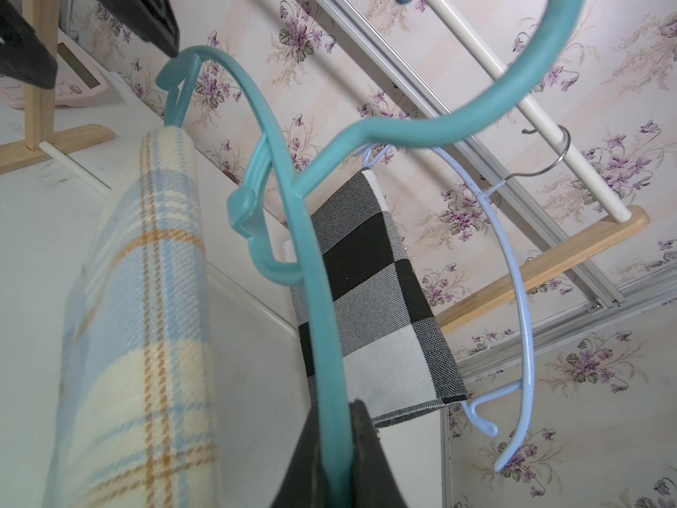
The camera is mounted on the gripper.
(1) I want to know how far the point at <629, 248> is from the camera. Give it in cm.
Solution: 54.5 cm
(2) For this image, determine the depth of the point at <644, 411>. Give it in cm.
Solution: 47.5 cm
(3) Which object lies further away from the lens, the point at <565, 248> or the point at <94, 168>?
Solution: the point at <94, 168>
(4) the camera and the point at <190, 197> less than 8 cm apart?
Solution: no
(5) closer one? the point at <640, 298> / the point at <60, 119>
Solution: the point at <60, 119>
(6) What is the Euclidean distance between the point at <644, 411> and the point at <629, 248>, in cm?
Solution: 26.3 cm
